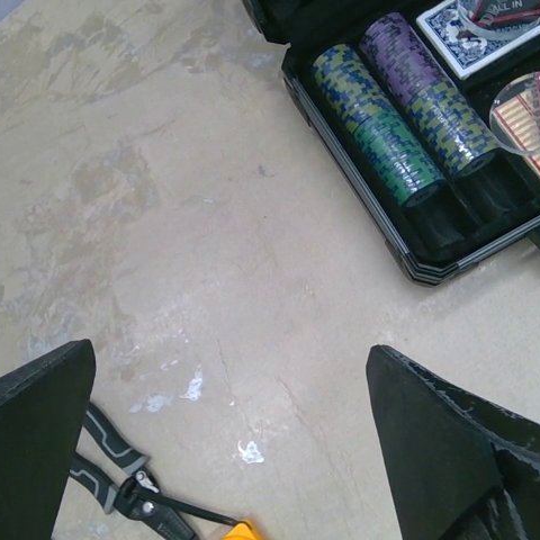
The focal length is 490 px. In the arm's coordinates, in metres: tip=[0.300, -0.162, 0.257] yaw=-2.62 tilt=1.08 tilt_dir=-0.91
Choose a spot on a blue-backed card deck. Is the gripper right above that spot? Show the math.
Blue-backed card deck: pixel (467, 51)
Going straight down, the gripper lands at: (320, 372)
Offset right in the image ~ 0.124 m
Offset up in the image ~ 0.242 m
Image right, in the arm's axes = (cos(yaw), sin(yaw)) = (cos(-2.62), sin(-2.62)) = (-0.867, -0.498)
Image up, in the arm's axes = (-sin(yaw), cos(yaw)) = (0.498, -0.867)
Move = offset right * image right + offset up * image up = 0.124 * (-0.867, -0.498) + 0.242 * (0.498, -0.867) = (0.013, -0.272) m
New position = tip + move = (0.300, -0.162) + (0.013, -0.272) = (0.313, -0.434) m
Length of the move = sqrt(0.013**2 + (-0.272)**2) = 0.272 m
Lined up (within 0.02 m)? 0.272 >= 0.02, so no
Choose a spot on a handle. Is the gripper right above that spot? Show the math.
Handle: pixel (123, 455)
Going straight down, the gripper lands at: (320, 372)
Offset right in the image ~ -0.162 m
Offset up in the image ~ -0.067 m
Image right, in the arm's axes = (cos(yaw), sin(yaw)) = (cos(-2.62), sin(-2.62)) = (-0.867, -0.498)
Image up, in the arm's axes = (-sin(yaw), cos(yaw)) = (0.498, -0.867)
Move = offset right * image right + offset up * image up = -0.162 * (-0.867, -0.498) + (-0.067) * (0.498, -0.867) = (0.107, 0.139) m
New position = tip + move = (0.300, -0.162) + (0.107, 0.139) = (0.407, -0.023) m
Length of the move = sqrt(0.107**2 + 0.139**2) = 0.175 m
Lined up (within 0.02 m)? 0.175 >= 0.02, so no
